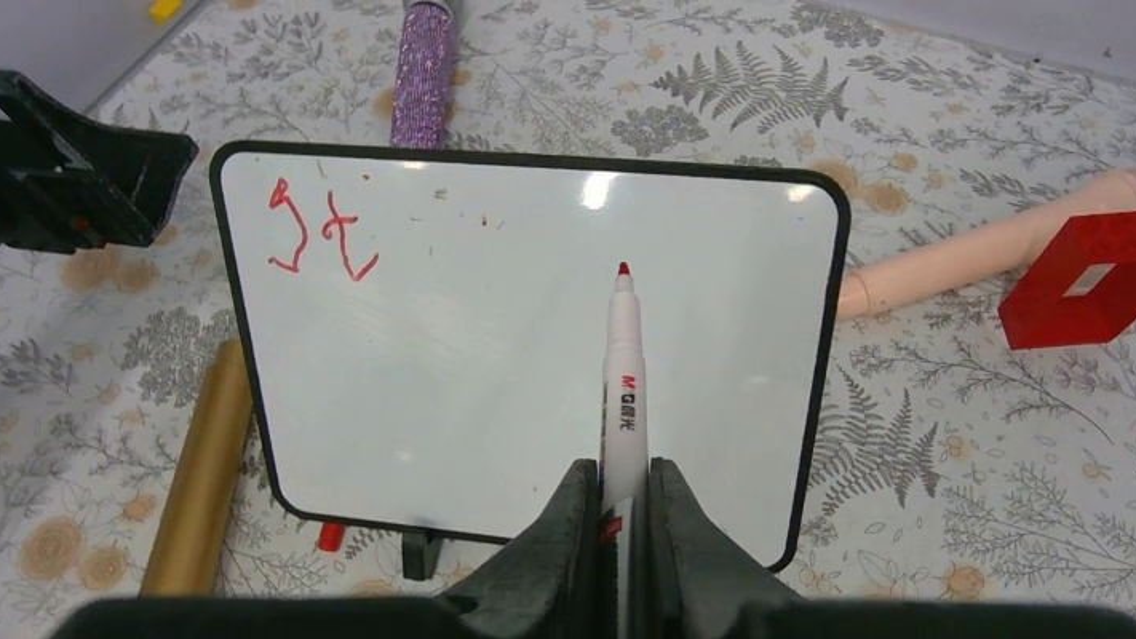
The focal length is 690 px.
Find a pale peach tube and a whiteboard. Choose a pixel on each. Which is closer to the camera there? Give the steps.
Pale peach tube: at (1000, 246), depth ≈ 43.9 cm
Whiteboard: at (421, 318), depth ≈ 34.2 cm
Depths: 34.2 < 43.9
Closer: whiteboard
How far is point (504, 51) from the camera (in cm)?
59.0
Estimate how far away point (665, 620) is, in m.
0.076
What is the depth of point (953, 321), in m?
0.454
